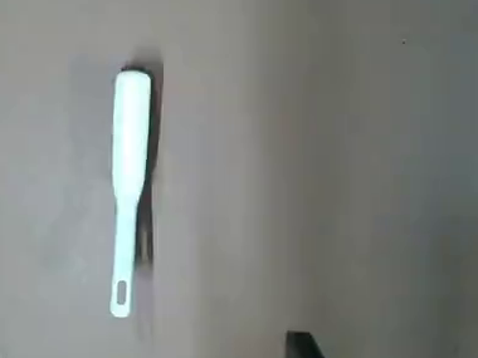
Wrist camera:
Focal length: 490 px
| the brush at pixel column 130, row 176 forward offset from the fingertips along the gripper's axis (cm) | 41 |
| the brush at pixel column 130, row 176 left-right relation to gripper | left |
